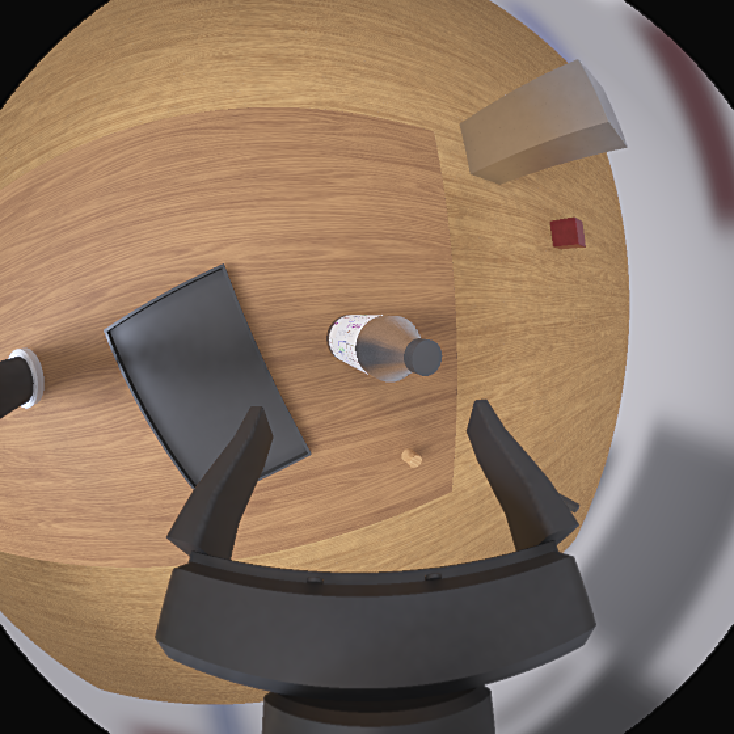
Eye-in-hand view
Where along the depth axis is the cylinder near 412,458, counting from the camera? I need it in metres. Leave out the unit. 0.443
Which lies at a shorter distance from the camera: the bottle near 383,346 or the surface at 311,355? bottle near 383,346
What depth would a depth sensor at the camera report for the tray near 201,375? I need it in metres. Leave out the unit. 0.319
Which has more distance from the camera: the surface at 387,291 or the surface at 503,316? surface at 503,316
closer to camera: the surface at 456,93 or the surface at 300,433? surface at 300,433
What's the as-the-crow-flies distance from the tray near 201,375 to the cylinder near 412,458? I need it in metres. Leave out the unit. 0.346
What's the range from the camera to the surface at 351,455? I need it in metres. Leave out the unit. 0.431
